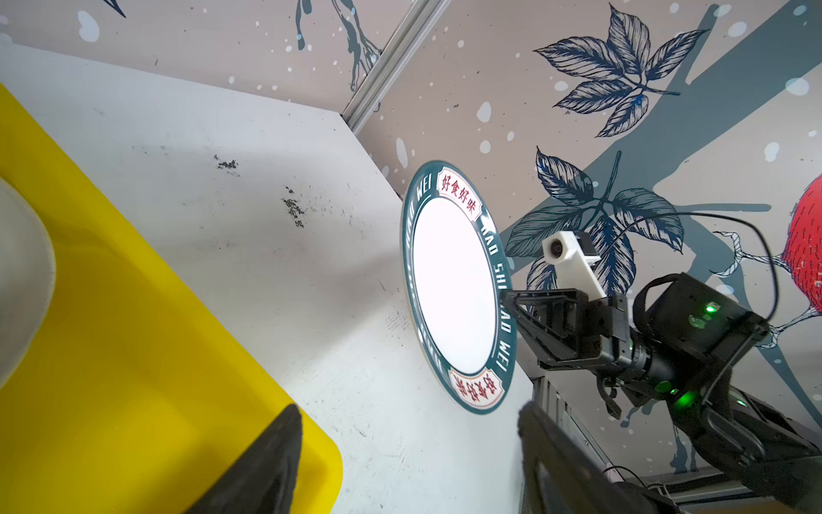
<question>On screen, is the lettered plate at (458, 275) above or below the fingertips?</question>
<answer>The lettered plate at (458, 275) appears above the fingertips in the photo.</answer>
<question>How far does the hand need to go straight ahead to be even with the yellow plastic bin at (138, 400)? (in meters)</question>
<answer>0.074 meters more.</answer>
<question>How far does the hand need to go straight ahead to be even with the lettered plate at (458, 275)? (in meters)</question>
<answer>0.148 meters more.</answer>
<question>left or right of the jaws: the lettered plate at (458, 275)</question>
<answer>From what I can see, right.</answer>
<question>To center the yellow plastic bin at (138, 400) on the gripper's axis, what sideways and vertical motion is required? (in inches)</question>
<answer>Shift 7.2 inches left and 3.4 inches down.</answer>
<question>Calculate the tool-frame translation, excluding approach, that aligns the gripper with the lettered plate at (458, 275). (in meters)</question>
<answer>Move 0.044 meters right and 0.039 meters down.</answer>
